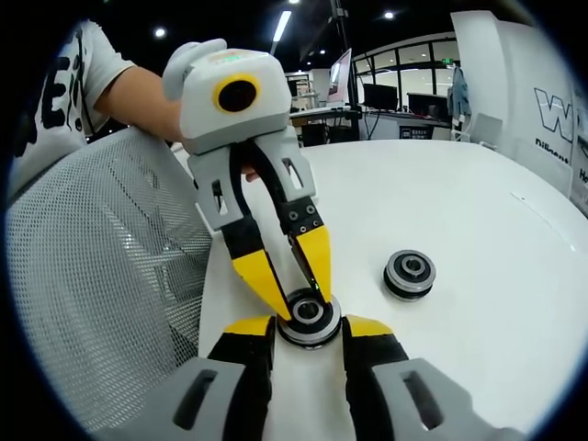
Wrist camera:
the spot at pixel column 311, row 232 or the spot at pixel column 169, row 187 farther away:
spot at pixel column 169, row 187
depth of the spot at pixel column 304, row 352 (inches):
4.2
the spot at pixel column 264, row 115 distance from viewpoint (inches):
3.7
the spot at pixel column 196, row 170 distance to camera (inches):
4.4
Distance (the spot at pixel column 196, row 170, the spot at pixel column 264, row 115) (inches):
2.3
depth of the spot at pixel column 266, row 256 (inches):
4.4
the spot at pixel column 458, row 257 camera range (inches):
5.8
